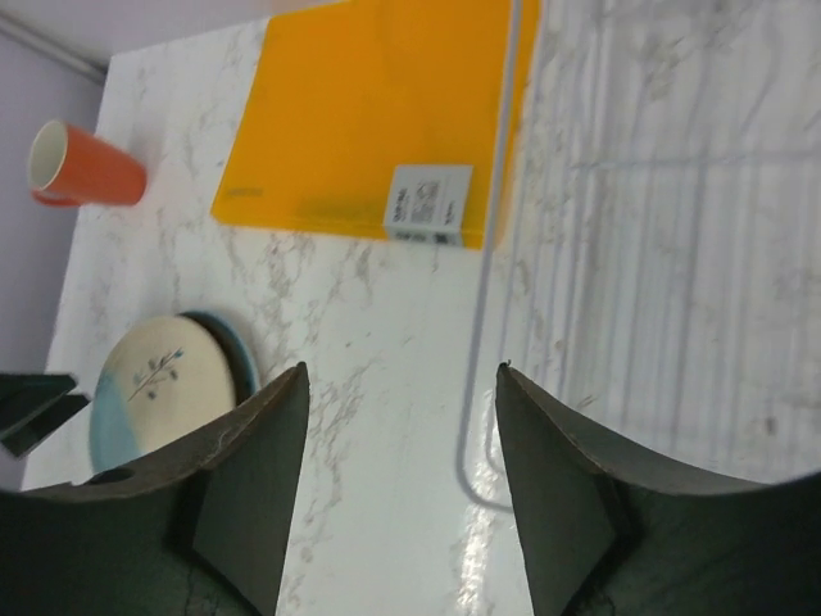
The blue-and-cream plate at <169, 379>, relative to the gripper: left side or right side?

left

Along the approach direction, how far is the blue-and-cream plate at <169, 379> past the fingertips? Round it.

19 cm

